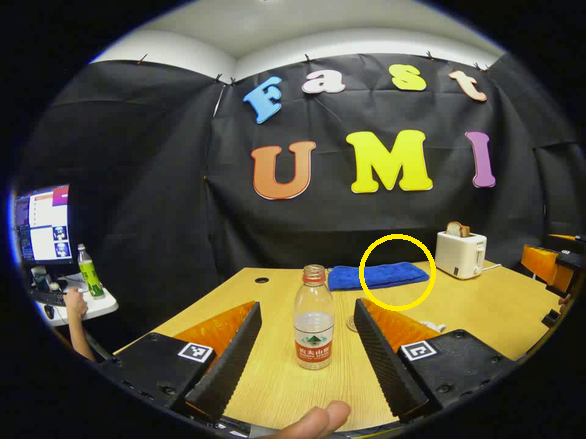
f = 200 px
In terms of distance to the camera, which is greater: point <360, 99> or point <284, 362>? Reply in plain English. Looks like point <360, 99>.
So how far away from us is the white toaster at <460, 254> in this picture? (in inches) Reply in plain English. The camera is 17.4 inches from the white toaster at <460, 254>.
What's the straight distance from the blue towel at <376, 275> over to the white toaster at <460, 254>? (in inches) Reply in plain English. roughly 12.0 inches
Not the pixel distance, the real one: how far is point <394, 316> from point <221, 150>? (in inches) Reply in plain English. About 39.2 inches apart.
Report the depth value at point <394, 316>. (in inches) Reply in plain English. That's 4.1 inches.
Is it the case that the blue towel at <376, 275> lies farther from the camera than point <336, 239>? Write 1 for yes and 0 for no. 0
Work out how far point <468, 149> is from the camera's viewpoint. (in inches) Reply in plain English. The depth is 20.0 inches.
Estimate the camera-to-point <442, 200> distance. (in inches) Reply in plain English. Close to 23.5 inches.
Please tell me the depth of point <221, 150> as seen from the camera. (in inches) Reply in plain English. That's 34.2 inches.
